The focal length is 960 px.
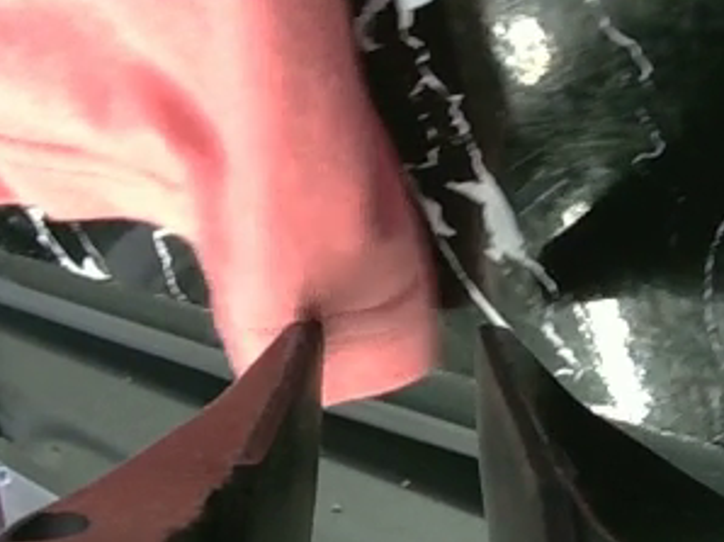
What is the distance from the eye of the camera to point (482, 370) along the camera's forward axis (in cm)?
14.2

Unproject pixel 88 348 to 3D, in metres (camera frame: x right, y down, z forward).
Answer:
(-0.089, 0.025, 0.317)

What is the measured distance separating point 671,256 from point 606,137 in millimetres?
19

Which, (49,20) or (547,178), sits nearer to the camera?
(547,178)

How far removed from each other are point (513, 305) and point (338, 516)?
0.124 meters

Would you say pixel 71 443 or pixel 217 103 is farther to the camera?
pixel 71 443

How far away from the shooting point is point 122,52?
0.515ft

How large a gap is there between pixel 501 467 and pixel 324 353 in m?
0.045

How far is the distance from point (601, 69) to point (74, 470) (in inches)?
14.01

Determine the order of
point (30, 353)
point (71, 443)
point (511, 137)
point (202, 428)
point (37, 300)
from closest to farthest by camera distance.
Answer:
1. point (202, 428)
2. point (511, 137)
3. point (37, 300)
4. point (30, 353)
5. point (71, 443)

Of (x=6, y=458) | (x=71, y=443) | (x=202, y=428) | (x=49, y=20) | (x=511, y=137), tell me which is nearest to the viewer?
(x=202, y=428)

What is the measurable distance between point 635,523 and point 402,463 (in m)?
0.153

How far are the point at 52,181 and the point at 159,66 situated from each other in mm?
57

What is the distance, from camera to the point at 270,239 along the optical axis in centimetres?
14.7

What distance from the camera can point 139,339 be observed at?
11.49 inches

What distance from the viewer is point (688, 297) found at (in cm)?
12.9

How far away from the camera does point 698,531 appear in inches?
2.81

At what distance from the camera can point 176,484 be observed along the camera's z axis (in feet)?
0.287

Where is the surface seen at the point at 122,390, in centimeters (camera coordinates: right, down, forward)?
(-7.6, 3.8, 30.9)

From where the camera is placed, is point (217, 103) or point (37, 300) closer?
point (217, 103)

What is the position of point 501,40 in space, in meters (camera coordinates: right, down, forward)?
(0.018, -0.030, 0.121)

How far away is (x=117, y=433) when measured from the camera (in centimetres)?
34.2

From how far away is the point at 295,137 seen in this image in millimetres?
136
